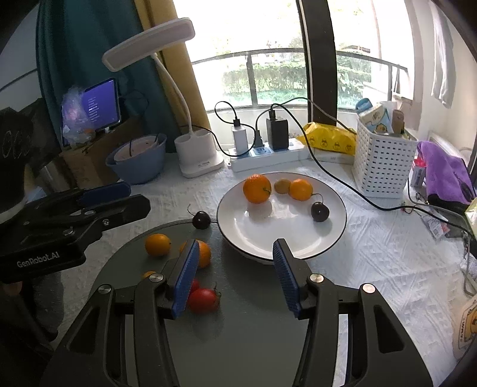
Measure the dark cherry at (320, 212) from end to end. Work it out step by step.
Real size ≈ 2.8 cm
Opposite edges: (320, 201), (320, 222)
Size in the image = 222 - 201 = 21 px
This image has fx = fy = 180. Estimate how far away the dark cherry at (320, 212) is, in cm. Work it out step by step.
Distance = focal length * real size / size in the image = 180 * 2.8 / 21 = 24.0 cm
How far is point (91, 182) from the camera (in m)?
0.395
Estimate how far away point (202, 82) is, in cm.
164.8
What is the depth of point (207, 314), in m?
0.166
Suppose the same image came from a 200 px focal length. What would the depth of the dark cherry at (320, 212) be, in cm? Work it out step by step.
Distance = focal length * real size / size in the image = 200 * 2.8 / 21 = 26.7 cm
